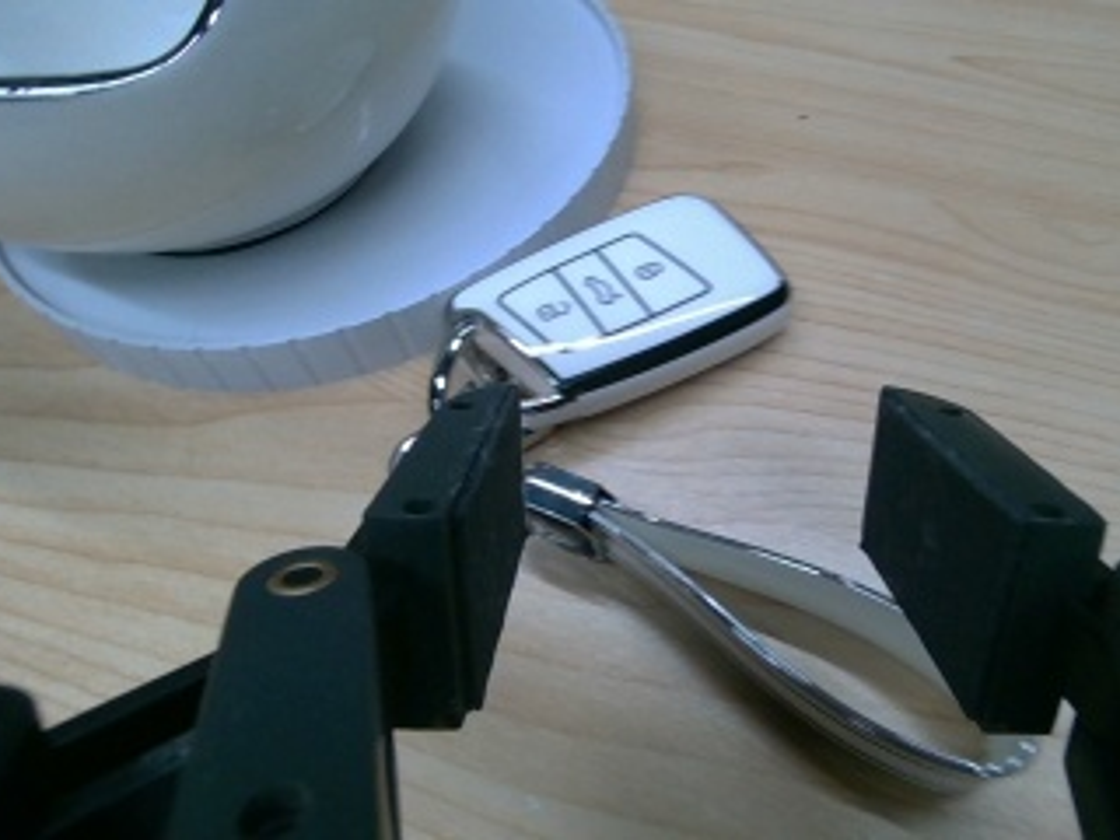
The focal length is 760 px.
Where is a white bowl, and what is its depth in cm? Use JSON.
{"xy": [124, 127], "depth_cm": 11.7}
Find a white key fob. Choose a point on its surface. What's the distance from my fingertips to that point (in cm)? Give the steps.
Where the fingertips would meet: pixel (695, 478), depth ≈ 11.2 cm
White key fob: pixel (645, 299), depth ≈ 15.3 cm
Forward = object depth - fingertip depth = 15.3 - 11.2 = 4.1 cm
Right of the fingertips ≈ -0.7 cm
Down from the fingertips ≈ -3.3 cm
Straight-line distance = sqrt(forward^2 + right^2 + down^2) = sqrt(4.1^2 + (-0.7)^2 + (-3.3)^2) = 5.3 cm
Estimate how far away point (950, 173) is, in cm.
19.2
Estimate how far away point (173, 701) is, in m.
0.067
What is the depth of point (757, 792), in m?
0.119
